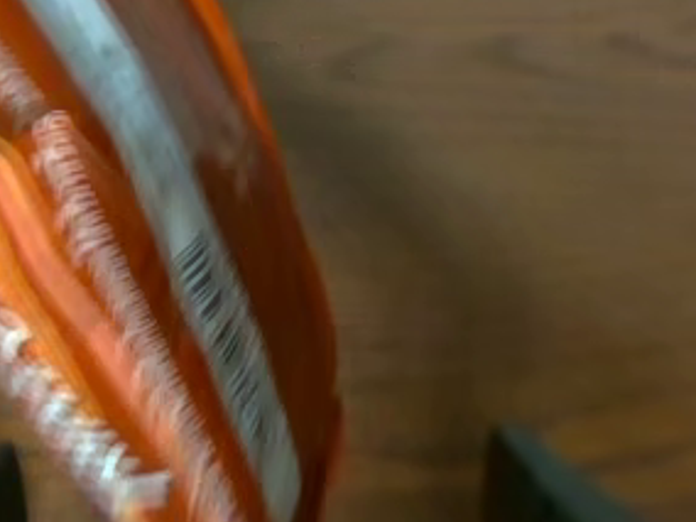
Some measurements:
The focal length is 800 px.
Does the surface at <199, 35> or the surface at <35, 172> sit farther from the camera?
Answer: The surface at <199, 35>.
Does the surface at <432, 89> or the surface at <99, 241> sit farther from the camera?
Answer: The surface at <432, 89>.
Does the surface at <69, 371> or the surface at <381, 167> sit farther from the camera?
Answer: The surface at <381, 167>.
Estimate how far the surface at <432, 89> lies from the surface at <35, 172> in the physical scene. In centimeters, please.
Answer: Roughly 42.1cm.
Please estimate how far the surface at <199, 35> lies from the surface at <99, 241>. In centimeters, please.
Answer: Roughly 2.9cm.
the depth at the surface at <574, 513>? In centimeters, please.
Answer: Roughly 7.9cm.
